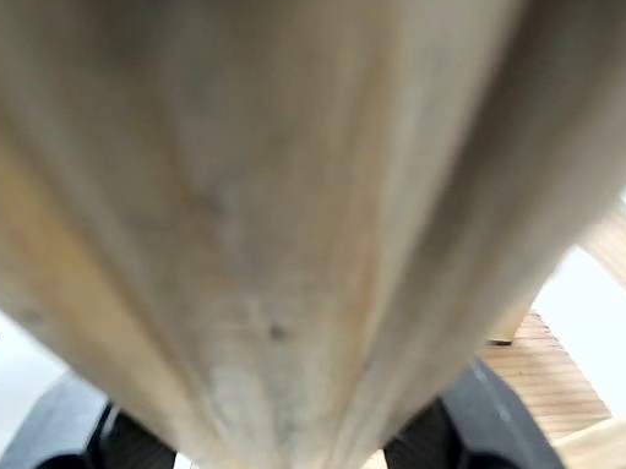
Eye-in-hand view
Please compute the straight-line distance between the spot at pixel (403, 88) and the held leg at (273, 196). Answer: 1.6 centimetres
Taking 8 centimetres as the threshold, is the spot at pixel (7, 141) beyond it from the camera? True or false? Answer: false
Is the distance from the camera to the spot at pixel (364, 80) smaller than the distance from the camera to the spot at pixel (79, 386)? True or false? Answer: true
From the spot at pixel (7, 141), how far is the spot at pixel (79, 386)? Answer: 4.2 centimetres
